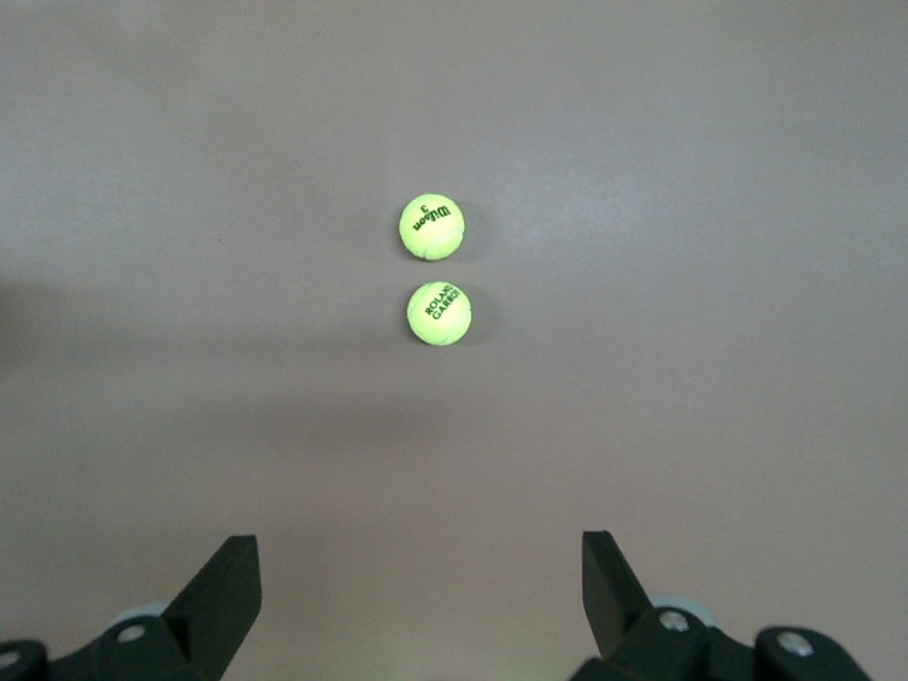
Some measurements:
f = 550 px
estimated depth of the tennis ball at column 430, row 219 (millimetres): 559
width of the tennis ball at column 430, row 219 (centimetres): 7
